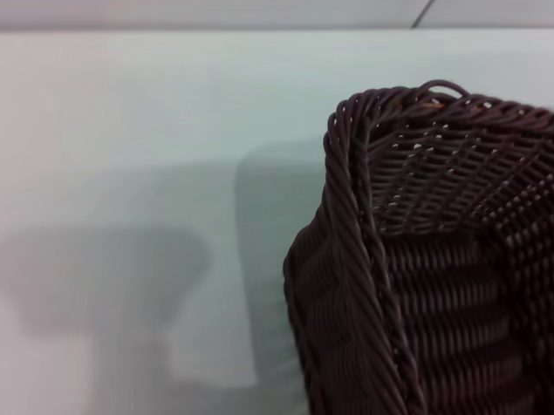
I want to know how far the brown basket seen at (417, 260) is from the camera. Round it.
36 cm
Based on this photo, what's the distance between the brown basket seen at (417, 260) and the point at (44, 326)? Round it.
24 cm
In this photo, does the point at (237, 52) lie less than 86 cm from the point the shot was taken from?
yes
Tell me the distance from the camera to the point at (58, 160). Round it.
34 cm
Is the separation between the point at (243, 376) and the camera under 59 cm?
yes
